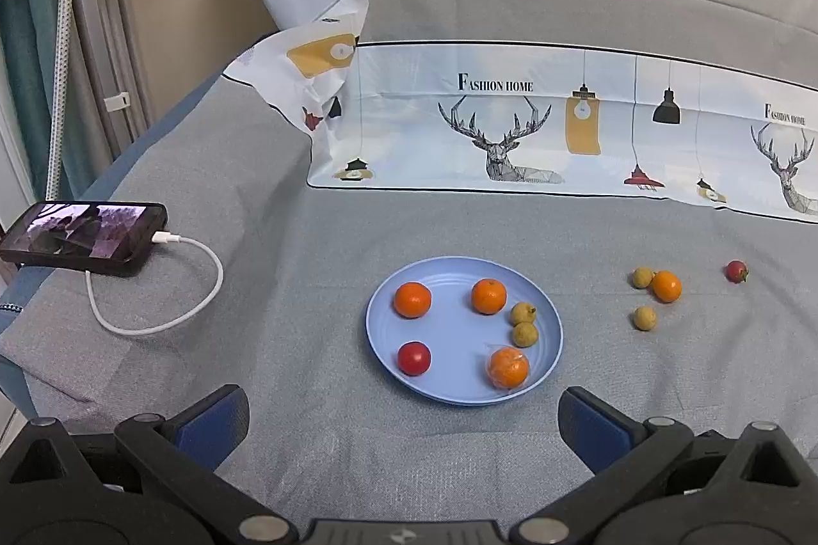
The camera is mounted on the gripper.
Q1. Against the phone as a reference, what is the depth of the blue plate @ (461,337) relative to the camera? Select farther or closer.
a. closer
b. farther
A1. b. farther

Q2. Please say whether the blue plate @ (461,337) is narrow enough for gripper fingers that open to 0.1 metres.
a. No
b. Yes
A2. a. No

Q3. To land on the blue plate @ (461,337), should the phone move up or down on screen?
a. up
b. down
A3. b. down

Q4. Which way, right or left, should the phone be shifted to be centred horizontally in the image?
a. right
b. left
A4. a. right

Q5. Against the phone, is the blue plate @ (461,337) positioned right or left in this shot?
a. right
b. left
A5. a. right

